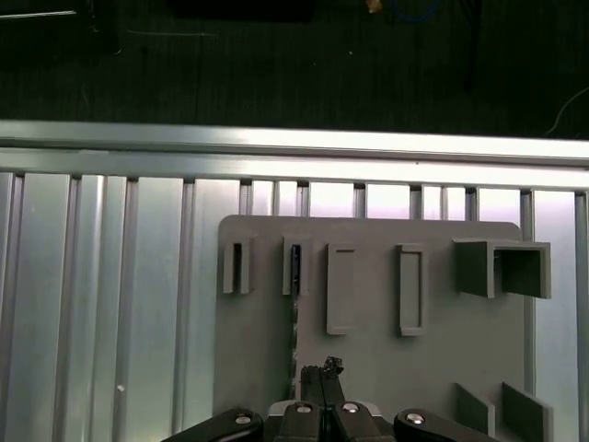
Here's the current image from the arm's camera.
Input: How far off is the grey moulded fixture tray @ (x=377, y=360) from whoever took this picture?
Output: 24.2 centimeters
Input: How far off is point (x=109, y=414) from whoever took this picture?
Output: 24.4 centimeters
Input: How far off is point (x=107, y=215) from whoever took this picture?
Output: 25.1 centimeters
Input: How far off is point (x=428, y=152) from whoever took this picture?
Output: 25.7 centimeters
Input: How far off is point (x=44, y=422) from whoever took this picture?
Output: 24.2 centimeters
